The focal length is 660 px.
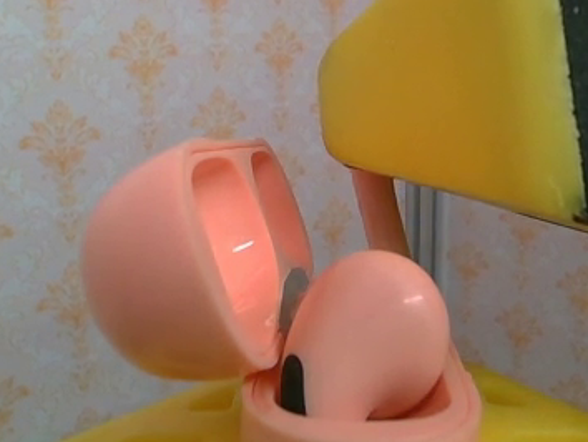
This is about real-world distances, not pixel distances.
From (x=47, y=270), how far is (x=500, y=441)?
48.9 cm

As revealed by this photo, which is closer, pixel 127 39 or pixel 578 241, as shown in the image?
pixel 127 39

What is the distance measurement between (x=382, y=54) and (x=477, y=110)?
0.017 meters

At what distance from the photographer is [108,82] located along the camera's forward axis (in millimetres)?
510

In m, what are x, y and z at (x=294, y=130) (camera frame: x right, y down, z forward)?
(0.001, -0.091, 0.648)

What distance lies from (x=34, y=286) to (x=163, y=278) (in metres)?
0.489

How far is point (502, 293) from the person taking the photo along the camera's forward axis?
0.744 meters

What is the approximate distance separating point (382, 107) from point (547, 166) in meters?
0.024

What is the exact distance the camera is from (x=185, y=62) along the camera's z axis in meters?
0.552

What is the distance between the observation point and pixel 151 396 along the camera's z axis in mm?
595

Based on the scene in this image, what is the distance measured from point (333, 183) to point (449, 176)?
2.072ft

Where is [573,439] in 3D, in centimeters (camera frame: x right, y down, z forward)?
(2.8, 2.2, 6.6)

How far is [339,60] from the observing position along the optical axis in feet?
0.275

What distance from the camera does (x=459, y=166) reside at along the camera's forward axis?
6.7cm

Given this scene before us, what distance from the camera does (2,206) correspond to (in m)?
0.479

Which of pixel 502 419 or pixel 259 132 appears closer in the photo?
pixel 502 419

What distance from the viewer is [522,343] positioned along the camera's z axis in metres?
0.739

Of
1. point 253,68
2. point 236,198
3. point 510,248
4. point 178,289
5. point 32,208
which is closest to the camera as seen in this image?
point 178,289

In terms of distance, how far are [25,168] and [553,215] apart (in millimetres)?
478

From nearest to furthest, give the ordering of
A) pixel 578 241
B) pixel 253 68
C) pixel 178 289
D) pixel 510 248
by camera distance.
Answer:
1. pixel 178 289
2. pixel 253 68
3. pixel 578 241
4. pixel 510 248

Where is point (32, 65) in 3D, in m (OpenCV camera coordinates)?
(-0.186, -0.111, 0.470)

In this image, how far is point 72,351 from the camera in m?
0.537

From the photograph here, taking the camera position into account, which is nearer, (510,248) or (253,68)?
(253,68)
